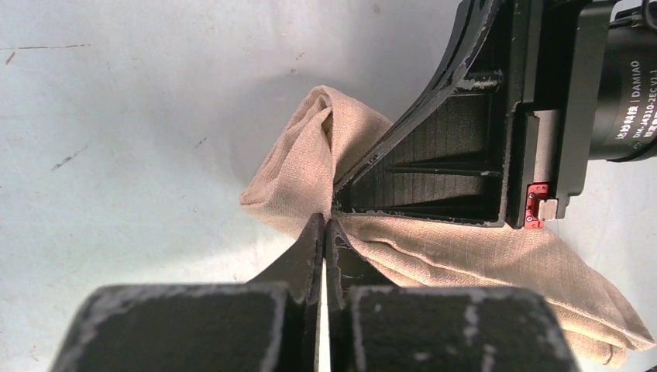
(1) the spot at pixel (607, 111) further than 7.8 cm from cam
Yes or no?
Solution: Yes.
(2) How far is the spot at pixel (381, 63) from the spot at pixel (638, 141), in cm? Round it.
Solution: 13 cm.
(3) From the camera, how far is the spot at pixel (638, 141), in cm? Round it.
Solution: 13 cm.
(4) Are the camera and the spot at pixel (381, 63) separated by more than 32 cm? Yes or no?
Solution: No.
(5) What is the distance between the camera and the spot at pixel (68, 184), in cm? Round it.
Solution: 15 cm.
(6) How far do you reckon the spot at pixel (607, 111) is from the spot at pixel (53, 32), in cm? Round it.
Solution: 23 cm.
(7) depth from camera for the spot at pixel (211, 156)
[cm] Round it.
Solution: 17 cm.
